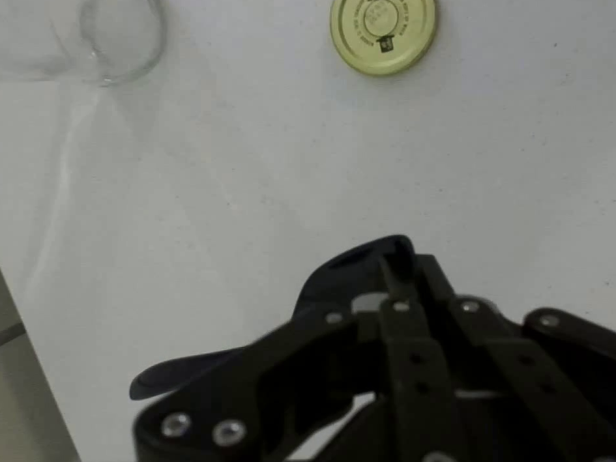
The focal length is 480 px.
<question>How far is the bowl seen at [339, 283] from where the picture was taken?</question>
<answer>8 inches</answer>
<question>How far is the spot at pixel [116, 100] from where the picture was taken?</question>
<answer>15 inches</answer>
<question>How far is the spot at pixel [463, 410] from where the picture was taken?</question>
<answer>4 inches</answer>
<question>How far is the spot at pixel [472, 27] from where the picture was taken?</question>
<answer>12 inches</answer>
